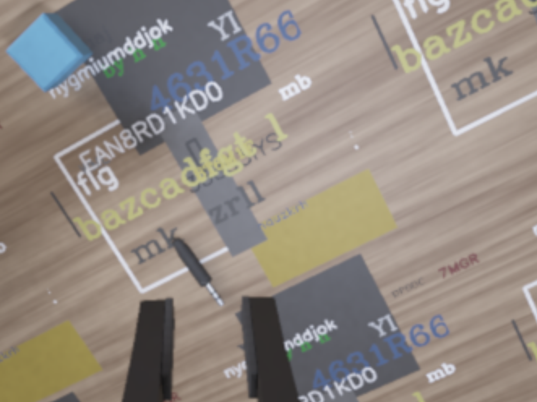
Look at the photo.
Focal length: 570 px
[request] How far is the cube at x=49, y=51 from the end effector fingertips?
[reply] 13.3cm
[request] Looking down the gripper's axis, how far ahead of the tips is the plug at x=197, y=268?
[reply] 10.1cm
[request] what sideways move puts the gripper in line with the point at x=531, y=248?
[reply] right 15.4cm
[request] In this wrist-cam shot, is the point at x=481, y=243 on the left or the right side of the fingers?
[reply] right
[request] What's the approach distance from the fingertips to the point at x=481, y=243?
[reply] 10.5cm
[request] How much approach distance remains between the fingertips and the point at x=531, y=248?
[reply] 10.4cm
